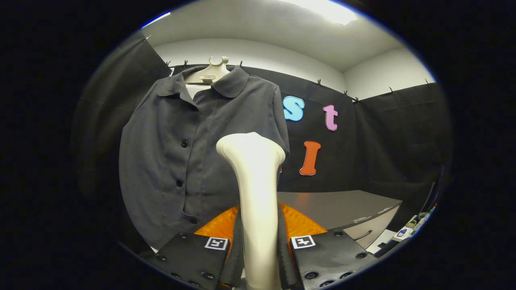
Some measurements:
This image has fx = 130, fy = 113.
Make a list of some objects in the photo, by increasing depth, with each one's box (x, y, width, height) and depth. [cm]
dark gray shirt: [119, 66, 170, 183]; 23.4 cm
beige clothes hanger: [185, 56, 45, 29]; 32.0 cm
blue letter s: [283, 96, 22, 25]; 106.5 cm

